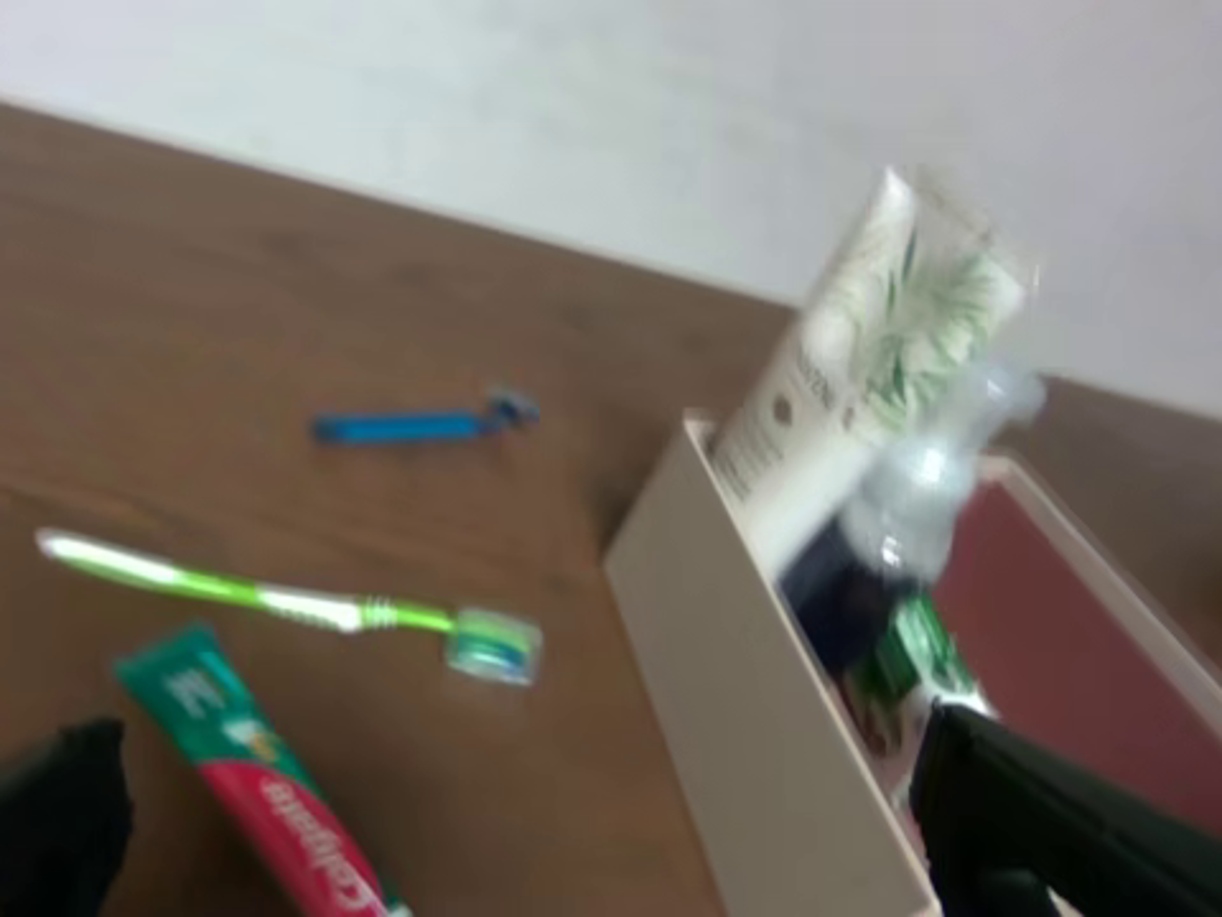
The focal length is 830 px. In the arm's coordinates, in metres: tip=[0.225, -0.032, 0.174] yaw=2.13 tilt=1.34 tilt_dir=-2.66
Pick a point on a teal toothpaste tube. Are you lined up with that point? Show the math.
Teal toothpaste tube: at (179, 676)
Spot straight below the gripper: below the image
Offset right in the image ≈ -0.057 m
Offset up in the image ≈ 0.116 m
Image right, in the arm's axes = (cos(yaw), sin(yaw)) = (cos(2.13), sin(2.13)) = (-0.531, 0.848)
Image up, in the arm's axes = (-sin(yaw), cos(yaw)) = (-0.848, -0.531)
Move = offset right * image right + offset up * image up = -0.057 * (-0.531, 0.848) + 0.116 * (-0.848, -0.531) = (-0.068, -0.110) m
Target = tip + move = (0.225, -0.032) + (-0.068, -0.110) = (0.157, -0.142) m
Distance to move = sqrt((-0.068)^2 + (-0.110)^2) = 0.129 m
Lined up (within 0.02 m)? 0.129 >= 0.02, so no
